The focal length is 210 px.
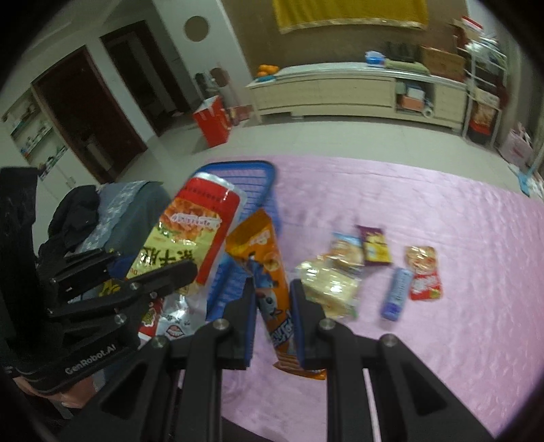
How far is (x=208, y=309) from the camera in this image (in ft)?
0.664

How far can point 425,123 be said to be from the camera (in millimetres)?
1118

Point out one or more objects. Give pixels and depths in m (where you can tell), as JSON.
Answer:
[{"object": "pink tablecloth", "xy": [441, 211], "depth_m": 0.309}, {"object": "basket", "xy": [258, 170], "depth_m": 0.328}, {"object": "red packet", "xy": [425, 275], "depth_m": 0.255}, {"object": "blue stick pack", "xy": [396, 294], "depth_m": 0.248}, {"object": "orange snack packet", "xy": [268, 269], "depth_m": 0.096}, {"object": "clear cracker pack", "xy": [329, 289]}]

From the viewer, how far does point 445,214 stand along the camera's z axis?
0.995 feet

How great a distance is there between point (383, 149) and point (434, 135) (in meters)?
0.503

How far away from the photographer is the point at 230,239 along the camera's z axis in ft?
0.359

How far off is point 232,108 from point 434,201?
2.003 meters

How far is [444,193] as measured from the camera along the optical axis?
32.7 cm

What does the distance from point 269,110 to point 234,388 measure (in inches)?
70.40

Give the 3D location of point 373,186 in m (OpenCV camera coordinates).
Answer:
(0.210, -0.094, 0.392)

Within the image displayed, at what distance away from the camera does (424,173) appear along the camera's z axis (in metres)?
0.370

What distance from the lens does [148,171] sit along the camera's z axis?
1880 millimetres

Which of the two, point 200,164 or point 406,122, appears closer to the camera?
point 406,122

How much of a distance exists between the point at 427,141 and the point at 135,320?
1586 mm

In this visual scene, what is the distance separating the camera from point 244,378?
0.253m

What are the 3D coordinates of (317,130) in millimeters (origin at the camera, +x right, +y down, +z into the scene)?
(319, -734, 1362)

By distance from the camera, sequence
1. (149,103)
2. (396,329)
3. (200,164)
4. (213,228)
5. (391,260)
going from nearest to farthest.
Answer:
(213,228) → (396,329) → (391,260) → (200,164) → (149,103)

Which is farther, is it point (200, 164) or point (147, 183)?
point (200, 164)
